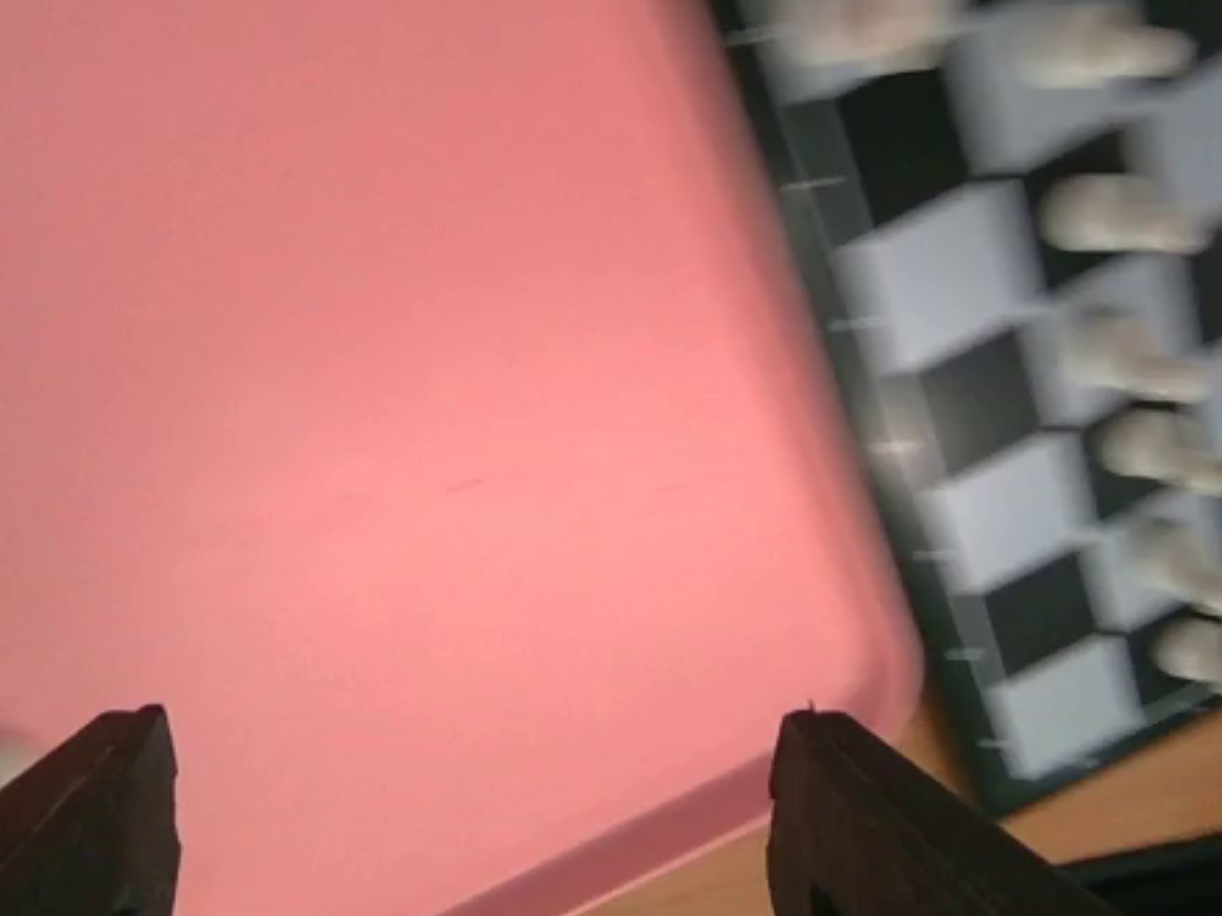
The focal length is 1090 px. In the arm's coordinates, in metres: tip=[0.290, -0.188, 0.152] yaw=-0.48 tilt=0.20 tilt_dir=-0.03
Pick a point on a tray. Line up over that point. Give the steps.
Tray: pixel (232, 265)
Spot straight below the gripper: (357, 328)
Error right in the image ≈ -0.024 m
Error up in the image ≈ 0.014 m
Image right, in the arm's axes = (cos(yaw), sin(yaw)) = (cos(-0.48), sin(-0.48)) = (0.887, -0.462)
Image up, in the arm's axes = (-sin(yaw), cos(yaw)) = (0.462, 0.887)
Move = error right × image right + error up × image up = -0.024 × (0.887, -0.462) + 0.014 × (0.462, 0.887) = (-0.015, 0.024) m
Goal = tip + move = (0.290, -0.188) + (-0.015, 0.024) = (0.275, -0.164) m
Length of the move = √((-0.015)² + 0.024²) = 0.028 m
Already lined up (within 0.02 m)? 0.028 ≥ 0.02, so no
